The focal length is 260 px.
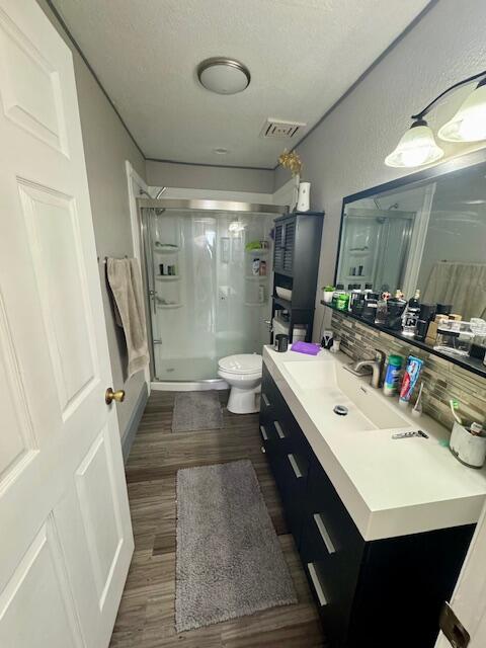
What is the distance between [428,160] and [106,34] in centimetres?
150

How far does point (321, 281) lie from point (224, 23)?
55.7 inches

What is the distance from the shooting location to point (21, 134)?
0.56m

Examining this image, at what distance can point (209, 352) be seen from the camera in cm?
312

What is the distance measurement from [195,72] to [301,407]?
1.81 metres

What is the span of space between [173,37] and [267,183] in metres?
1.89

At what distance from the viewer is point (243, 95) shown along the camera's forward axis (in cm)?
158

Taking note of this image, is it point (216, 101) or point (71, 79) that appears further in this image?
point (216, 101)

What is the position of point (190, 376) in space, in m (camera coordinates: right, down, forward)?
(-0.60, 0.60, 3.01)

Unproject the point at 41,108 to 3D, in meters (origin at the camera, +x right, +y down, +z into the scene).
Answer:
(-0.50, -0.53, 0.64)

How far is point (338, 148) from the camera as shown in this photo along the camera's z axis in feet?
5.39

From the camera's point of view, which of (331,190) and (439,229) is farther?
(331,190)

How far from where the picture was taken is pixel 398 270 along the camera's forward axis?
1.25 m

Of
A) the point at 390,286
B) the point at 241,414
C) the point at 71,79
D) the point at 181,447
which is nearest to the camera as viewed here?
the point at 71,79

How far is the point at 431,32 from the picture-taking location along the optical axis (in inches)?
39.9

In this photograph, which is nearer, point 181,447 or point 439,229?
point 439,229

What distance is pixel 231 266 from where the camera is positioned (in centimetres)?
302

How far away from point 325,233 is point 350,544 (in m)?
1.70

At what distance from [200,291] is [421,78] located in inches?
93.7

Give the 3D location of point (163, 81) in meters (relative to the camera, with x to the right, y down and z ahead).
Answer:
(-0.45, -1.37, 1.47)

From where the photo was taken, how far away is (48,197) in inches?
26.1

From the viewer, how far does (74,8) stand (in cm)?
105

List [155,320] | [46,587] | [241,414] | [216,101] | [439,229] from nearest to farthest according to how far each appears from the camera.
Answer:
1. [46,587]
2. [439,229]
3. [216,101]
4. [241,414]
5. [155,320]
